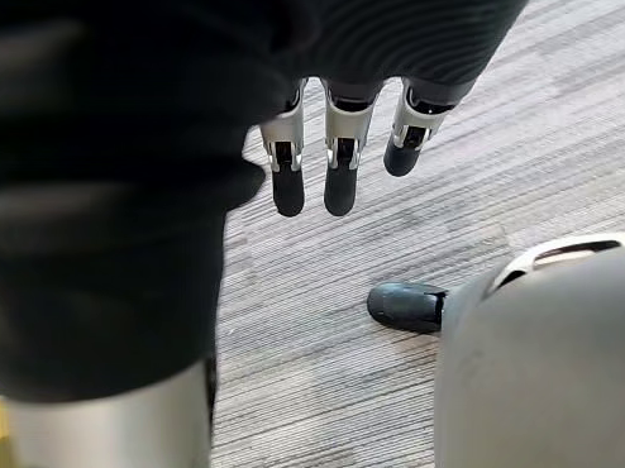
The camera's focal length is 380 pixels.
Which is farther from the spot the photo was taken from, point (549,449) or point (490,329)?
Point (490,329).

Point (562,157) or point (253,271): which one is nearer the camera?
Point (562,157).

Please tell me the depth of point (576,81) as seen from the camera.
52.2 centimetres.

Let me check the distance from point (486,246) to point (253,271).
35.4 centimetres.

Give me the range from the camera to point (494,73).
56.3 centimetres.

